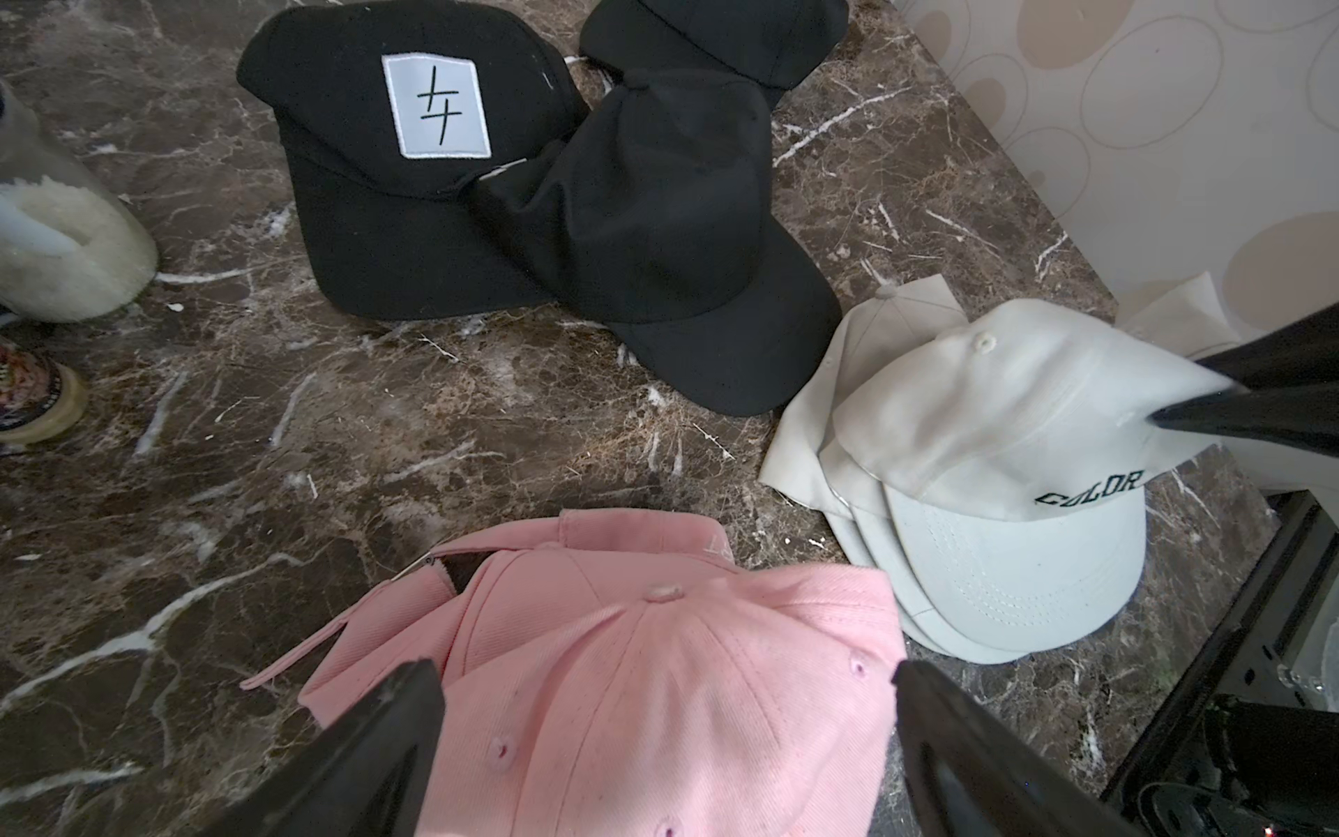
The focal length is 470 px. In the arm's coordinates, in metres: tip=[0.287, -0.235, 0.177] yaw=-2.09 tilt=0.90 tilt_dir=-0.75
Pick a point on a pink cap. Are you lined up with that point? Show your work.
Pink cap: pixel (671, 692)
Spot straight below the gripper: (615, 663)
Offset right in the image ≈ 0.014 m
Offset up in the image ≈ -0.006 m
Image right, in the arm's axes = (cos(yaw), sin(yaw)) = (cos(-2.09), sin(-2.09)) = (-0.496, -0.868)
Image up, in the arm's axes = (-sin(yaw), cos(yaw)) = (0.868, -0.496)
Move = offset right · image right + offset up · image up = 0.014 · (-0.496, -0.868) + (-0.006) · (0.868, -0.496) = (-0.012, -0.009) m
Goal = tip + move = (0.287, -0.235) + (-0.012, -0.009) = (0.275, -0.244) m
Length of the move = √((-0.012)² + (-0.009)²) = 0.015 m
Lined up (within 0.02 m)? 0.015 < 0.02, so yes
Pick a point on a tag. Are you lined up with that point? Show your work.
Tag: pixel (429, 82)
Spot straight below the gripper: (615, 663)
Offset right in the image ≈ -0.109 m
Offset up in the image ≈ 0.273 m
Image right, in the arm's axes = (cos(yaw), sin(yaw)) = (cos(-2.09), sin(-2.09)) = (-0.496, -0.868)
Image up, in the arm's axes = (-sin(yaw), cos(yaw)) = (0.868, -0.496)
Move = offset right · image right + offset up · image up = -0.109 · (-0.496, -0.868) + 0.273 · (0.868, -0.496) = (0.291, -0.041) m
Goal = tip + move = (0.287, -0.235) + (0.291, -0.041) = (0.578, -0.276) m
Length of the move = √(0.291² + (-0.041)²) = 0.294 m
Lined up (within 0.02 m)? 0.294 ≥ 0.02, so no
